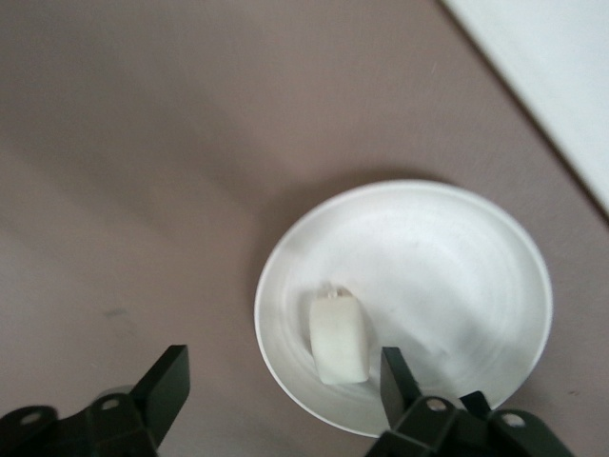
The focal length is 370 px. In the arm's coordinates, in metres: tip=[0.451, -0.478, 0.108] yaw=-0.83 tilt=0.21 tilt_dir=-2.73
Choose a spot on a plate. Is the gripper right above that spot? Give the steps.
Plate: at (447, 275)
Where the gripper would land: (302, 277)
Error right in the image ≈ 0.103 m
Error up in the image ≈ 0.001 m
Image right, in the arm's axes = (cos(yaw), sin(yaw)) = (cos(-0.83), sin(-0.83)) = (0.675, -0.738)
Image up, in the arm's axes = (-sin(yaw), cos(yaw)) = (0.738, 0.675)
Move = error right * image right + error up * image up = 0.103 * (0.675, -0.738) + 0.001 * (0.738, 0.675) = (0.070, -0.075) m
Goal = tip + move = (0.451, -0.478) + (0.070, -0.075) = (0.521, -0.553) m
Length of the move = sqrt(0.070^2 + (-0.075)^2) = 0.103 m
Lined up (within 0.02 m)? 0.103 >= 0.02, so no
